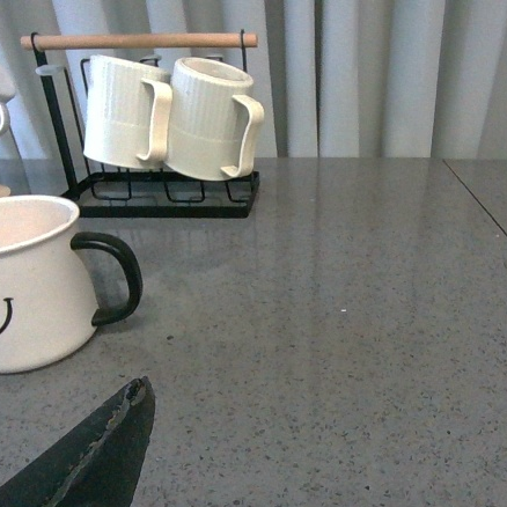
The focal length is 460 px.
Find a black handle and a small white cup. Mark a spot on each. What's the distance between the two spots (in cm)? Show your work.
Black handle: at (86, 240), depth ~ 28.0 cm
Small white cup: at (130, 95), depth ~ 43.2 cm
Gap across the image ~ 15.3 cm
Depth gap = 43.2 - 28.0 = 15.2 cm
Straight-line distance = sqrt(gap across the image**2 + depth gap**2) = sqrt(15.3**2 + 15.2**2) = 21.6 cm
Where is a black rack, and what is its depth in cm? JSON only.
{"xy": [111, 191], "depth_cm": 58.9}
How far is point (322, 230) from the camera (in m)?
0.476
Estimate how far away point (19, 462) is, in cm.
22.9
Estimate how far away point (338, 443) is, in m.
0.238
